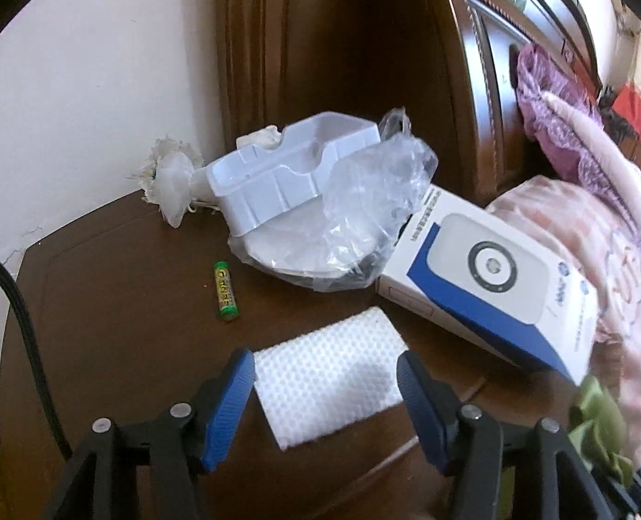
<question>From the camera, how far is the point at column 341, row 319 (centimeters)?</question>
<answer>around 16.6 centimeters</answer>
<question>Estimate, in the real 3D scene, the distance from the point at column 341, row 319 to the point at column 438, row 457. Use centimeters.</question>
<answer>around 10.9 centimeters</answer>
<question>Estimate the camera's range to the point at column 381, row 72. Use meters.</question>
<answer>around 0.280 meters</answer>
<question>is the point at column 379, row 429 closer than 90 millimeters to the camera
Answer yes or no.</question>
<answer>no</answer>
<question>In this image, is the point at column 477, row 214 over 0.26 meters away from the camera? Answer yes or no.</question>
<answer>no</answer>
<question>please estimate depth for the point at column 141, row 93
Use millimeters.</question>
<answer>around 211 millimeters</answer>
